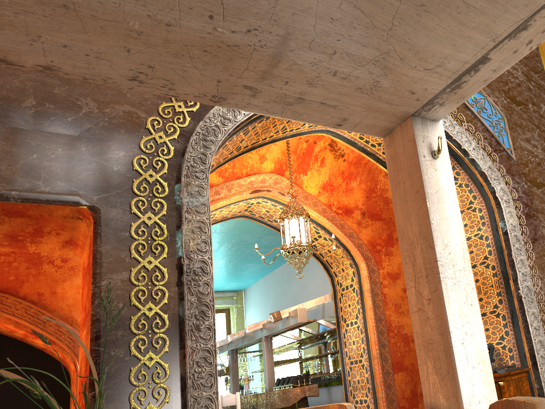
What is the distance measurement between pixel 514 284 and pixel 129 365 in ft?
13.7

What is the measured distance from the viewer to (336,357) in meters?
9.77

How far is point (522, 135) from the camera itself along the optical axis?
247 inches

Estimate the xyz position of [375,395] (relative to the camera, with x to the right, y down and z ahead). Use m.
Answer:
(1.73, 3.20, 7.50)

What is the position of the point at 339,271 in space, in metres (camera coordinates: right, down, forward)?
(1.26, 1.27, 8.85)

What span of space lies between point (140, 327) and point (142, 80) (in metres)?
2.07

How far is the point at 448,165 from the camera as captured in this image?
2.24 meters

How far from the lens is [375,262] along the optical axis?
835 centimetres

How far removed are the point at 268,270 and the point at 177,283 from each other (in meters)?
9.64

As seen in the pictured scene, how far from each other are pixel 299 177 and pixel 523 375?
15.9 feet

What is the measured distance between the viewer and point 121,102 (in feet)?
13.5

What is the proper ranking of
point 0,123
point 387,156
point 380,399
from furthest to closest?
point 380,399 → point 0,123 → point 387,156

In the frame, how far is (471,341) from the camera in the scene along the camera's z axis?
1893mm

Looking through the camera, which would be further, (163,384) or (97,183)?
(97,183)

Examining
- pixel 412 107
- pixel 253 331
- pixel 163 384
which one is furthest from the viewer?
pixel 253 331

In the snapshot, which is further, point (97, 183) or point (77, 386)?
point (77, 386)

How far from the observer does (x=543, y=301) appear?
205 inches

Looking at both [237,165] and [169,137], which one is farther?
[237,165]

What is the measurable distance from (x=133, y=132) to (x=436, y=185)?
2670 mm

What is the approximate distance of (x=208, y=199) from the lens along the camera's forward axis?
156 inches

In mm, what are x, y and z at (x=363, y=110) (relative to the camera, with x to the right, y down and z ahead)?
(414, -444, 2199)

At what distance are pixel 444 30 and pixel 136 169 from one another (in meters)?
2.78

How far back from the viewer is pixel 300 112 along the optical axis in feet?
7.19
